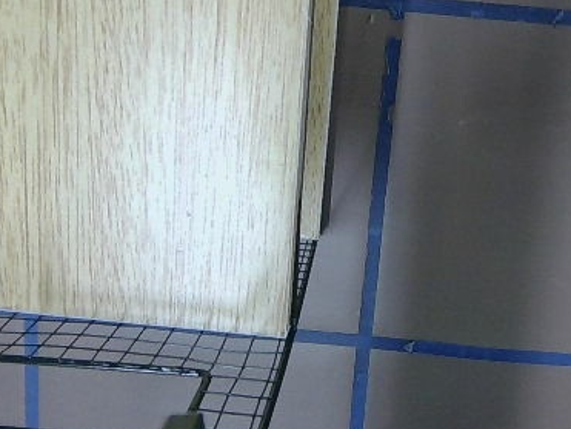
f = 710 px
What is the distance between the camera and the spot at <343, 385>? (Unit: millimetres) It's roughly 531 mm from the lens.
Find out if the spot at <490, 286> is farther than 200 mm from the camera Yes
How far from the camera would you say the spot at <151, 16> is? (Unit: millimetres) It's 317 mm away.
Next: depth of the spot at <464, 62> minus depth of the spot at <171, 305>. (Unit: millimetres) Around 72 mm, I think.
